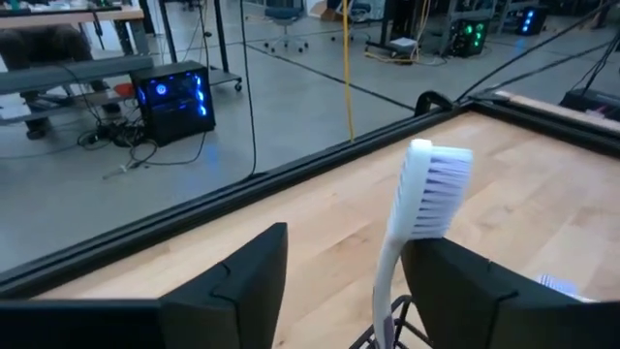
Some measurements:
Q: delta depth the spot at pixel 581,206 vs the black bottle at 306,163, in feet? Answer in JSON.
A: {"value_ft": null}
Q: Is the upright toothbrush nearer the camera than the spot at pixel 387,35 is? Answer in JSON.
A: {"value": true}
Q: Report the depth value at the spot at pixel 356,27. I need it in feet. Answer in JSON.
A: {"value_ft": 18}
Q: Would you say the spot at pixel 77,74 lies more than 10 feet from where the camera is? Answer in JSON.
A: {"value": false}
